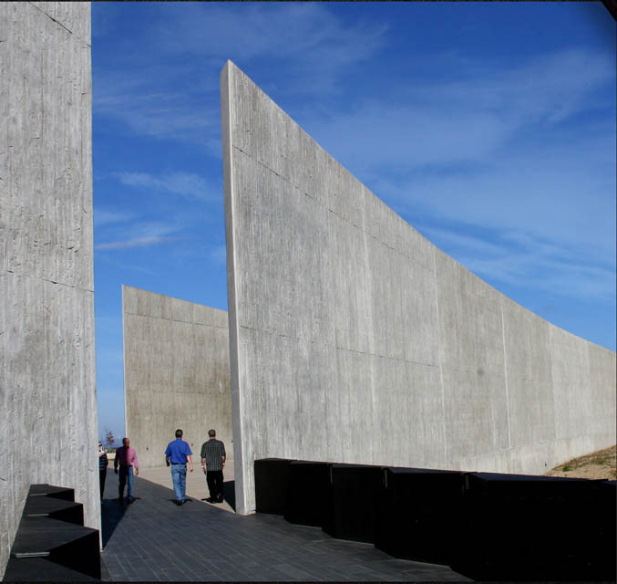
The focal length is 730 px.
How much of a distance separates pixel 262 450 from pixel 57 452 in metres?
4.68

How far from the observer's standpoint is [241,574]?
750cm

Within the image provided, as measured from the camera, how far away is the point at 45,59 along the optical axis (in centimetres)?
928

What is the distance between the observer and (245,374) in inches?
490

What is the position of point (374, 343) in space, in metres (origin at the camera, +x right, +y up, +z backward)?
(1.63, -1.28, -18.19)

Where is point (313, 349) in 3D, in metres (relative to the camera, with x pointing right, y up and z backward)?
(0.09, -1.16, -14.88)

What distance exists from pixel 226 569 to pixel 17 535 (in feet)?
8.98

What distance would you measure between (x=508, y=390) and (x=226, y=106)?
2190 centimetres

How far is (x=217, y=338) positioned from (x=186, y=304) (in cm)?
257

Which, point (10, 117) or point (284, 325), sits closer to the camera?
point (10, 117)

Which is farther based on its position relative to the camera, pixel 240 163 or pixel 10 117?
pixel 240 163

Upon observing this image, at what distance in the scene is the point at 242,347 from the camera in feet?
40.9

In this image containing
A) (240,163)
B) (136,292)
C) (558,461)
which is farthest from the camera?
(558,461)

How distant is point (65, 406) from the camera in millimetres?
8922

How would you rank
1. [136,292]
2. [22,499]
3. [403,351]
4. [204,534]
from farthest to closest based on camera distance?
1. [136,292]
2. [403,351]
3. [204,534]
4. [22,499]

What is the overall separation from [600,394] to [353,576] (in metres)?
50.5

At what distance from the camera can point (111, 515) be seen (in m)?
13.0

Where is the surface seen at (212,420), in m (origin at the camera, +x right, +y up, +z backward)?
(-3.95, -5.28, -30.25)

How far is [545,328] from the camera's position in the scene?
39844mm

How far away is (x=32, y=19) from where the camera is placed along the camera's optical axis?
909cm

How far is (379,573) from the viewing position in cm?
752

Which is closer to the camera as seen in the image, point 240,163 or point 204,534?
point 204,534

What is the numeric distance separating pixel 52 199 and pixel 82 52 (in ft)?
7.65
